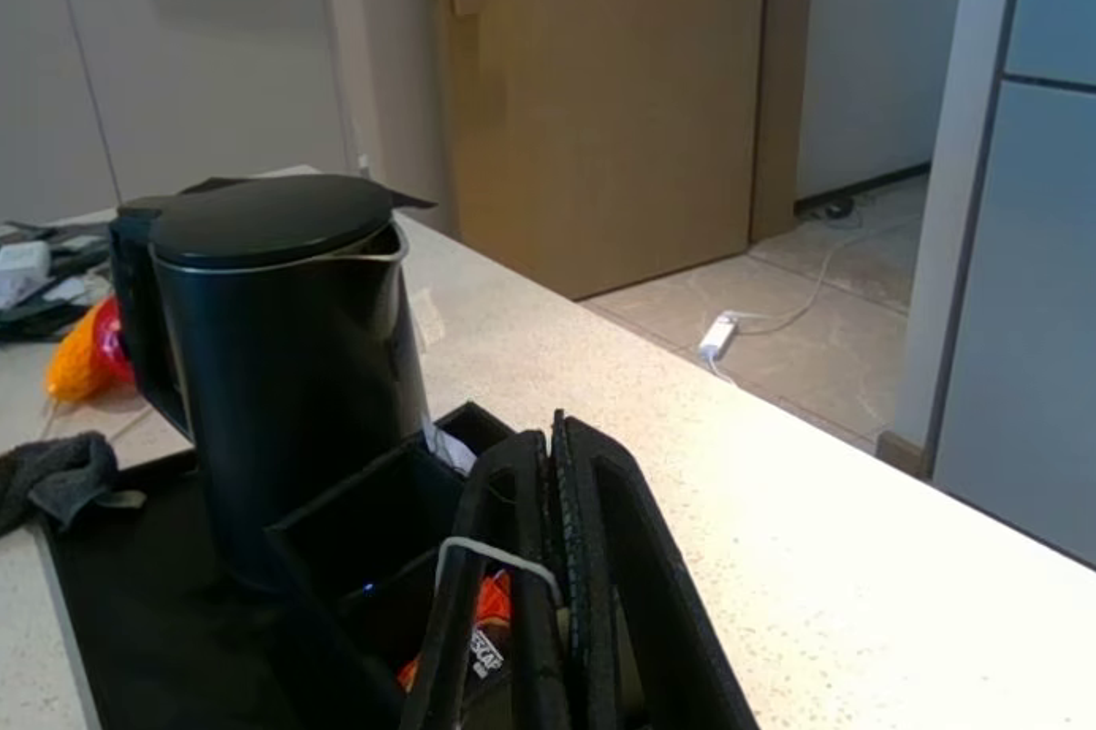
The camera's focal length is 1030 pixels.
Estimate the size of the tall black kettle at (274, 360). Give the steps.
True size ≈ 16.8 cm
Edges: (248, 180), (296, 507)
Size in the image = √((296 - 248)² + (507 - 180)²) = 331 px
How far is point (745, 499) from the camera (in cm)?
57.6
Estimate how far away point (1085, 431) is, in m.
1.45
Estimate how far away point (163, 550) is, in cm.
59.2
